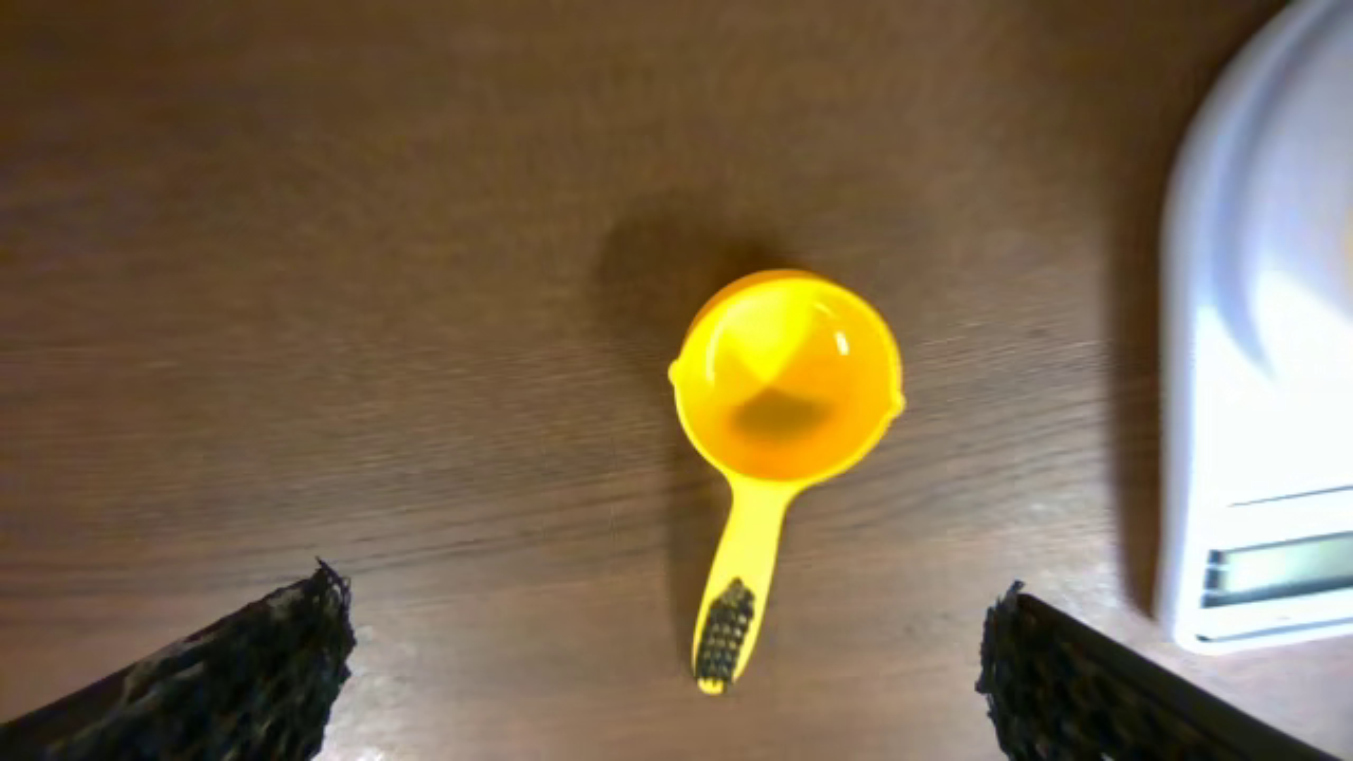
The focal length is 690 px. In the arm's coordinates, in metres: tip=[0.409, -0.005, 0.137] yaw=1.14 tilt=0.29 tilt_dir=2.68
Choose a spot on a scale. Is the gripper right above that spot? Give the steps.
Scale: pixel (1256, 326)
Where the gripper would land: (670, 412)
Offset right in the picture ≈ 0.172 m
Offset up in the picture ≈ 0.034 m
Picture right, in the arm's axes = (cos(yaw), sin(yaw)) = (cos(1.14), sin(1.14)) = (0.418, 0.909)
Picture up, in the arm's axes = (-sin(yaw), cos(yaw)) = (-0.909, 0.418)
Move = offset right × picture right + offset up × picture up = 0.172 × (0.418, 0.909) + 0.034 × (-0.909, 0.418) = (0.041, 0.171) m
New position = tip + move = (0.409, -0.005) + (0.041, 0.171) = (0.450, 0.166) m
Length of the move = √(0.041² + 0.171²) = 0.176 m
Lined up (within 0.02 m)? 0.176 ≥ 0.02, so no
